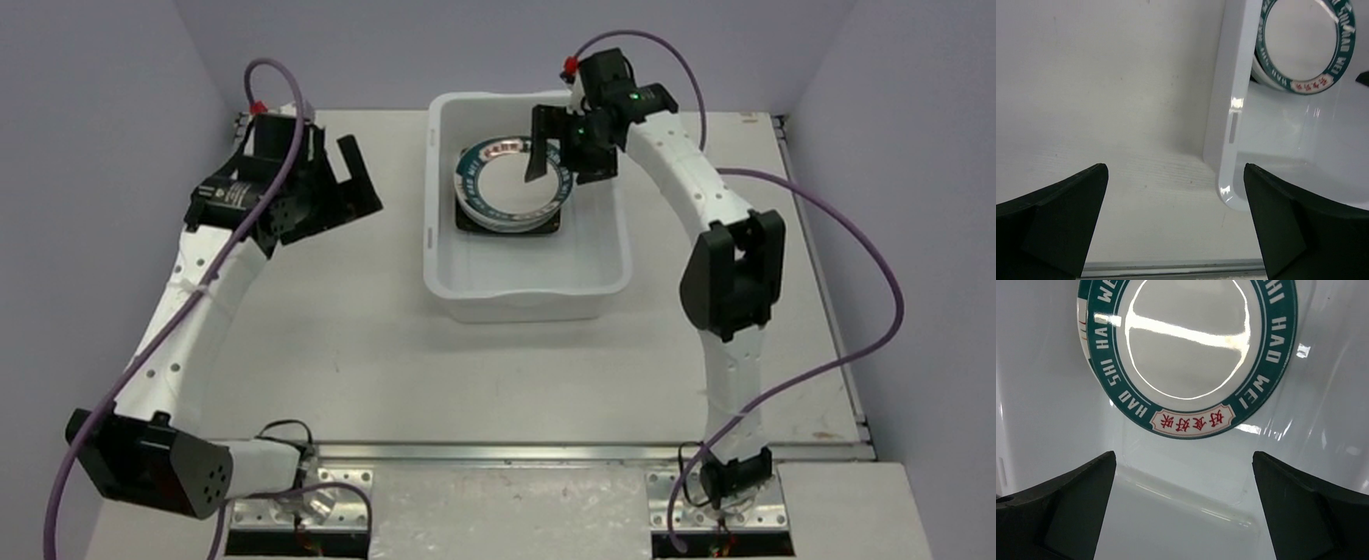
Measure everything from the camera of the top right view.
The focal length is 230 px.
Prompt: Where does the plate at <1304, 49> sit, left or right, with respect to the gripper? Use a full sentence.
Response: To line up with the plate at <1304, 49>, the gripper must shift right.

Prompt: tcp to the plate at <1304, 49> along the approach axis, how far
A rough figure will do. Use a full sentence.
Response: To be level with the plate at <1304, 49>, the gripper must still advance 30cm.

